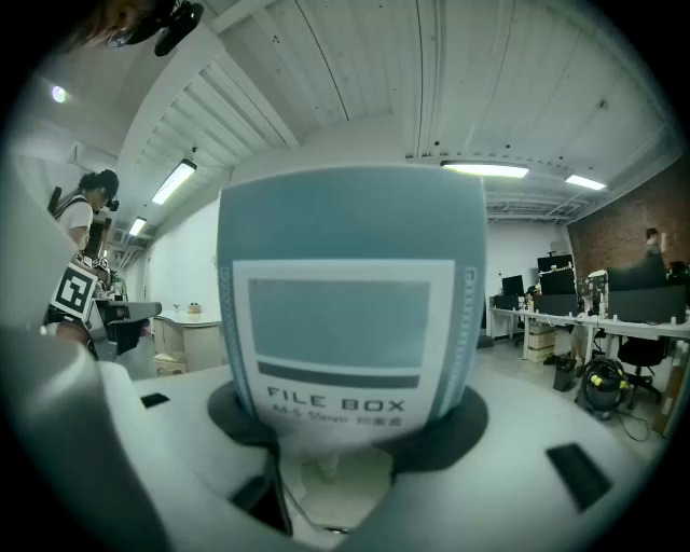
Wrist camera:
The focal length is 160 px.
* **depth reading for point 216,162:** 1.44 m
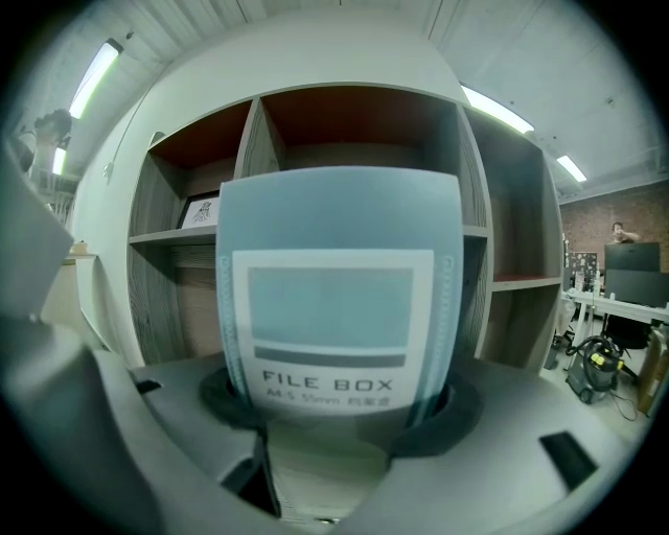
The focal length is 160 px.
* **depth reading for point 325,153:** 0.28 m
